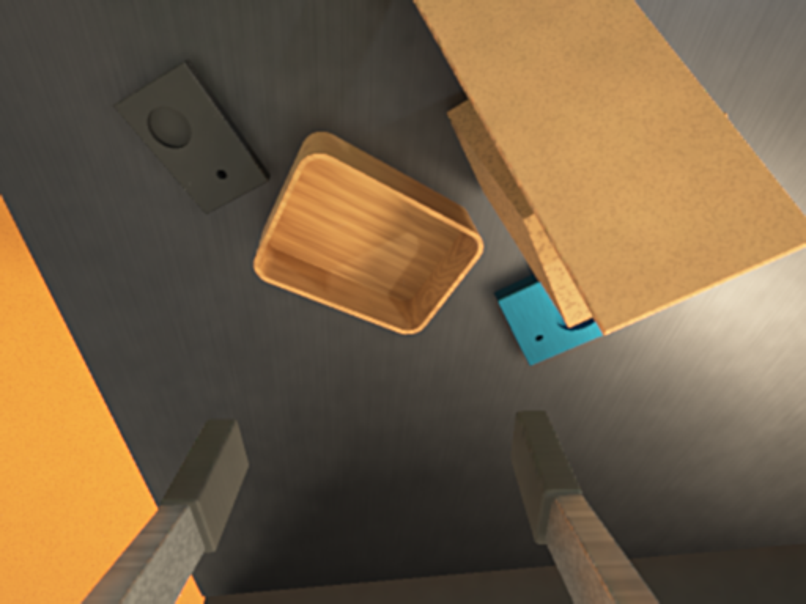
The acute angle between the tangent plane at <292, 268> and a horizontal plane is 90 deg.
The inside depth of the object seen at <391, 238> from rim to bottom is 3 centimetres.
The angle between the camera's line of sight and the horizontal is 52 deg.
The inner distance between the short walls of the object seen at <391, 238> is 10 centimetres.
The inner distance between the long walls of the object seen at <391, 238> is 7 centimetres.
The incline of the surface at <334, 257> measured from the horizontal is 0 deg.
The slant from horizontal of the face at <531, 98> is 54 deg.
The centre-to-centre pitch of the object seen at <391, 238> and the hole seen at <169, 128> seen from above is 11 centimetres.
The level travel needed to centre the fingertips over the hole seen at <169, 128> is 10 centimetres.
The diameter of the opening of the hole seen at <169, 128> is 2 centimetres.
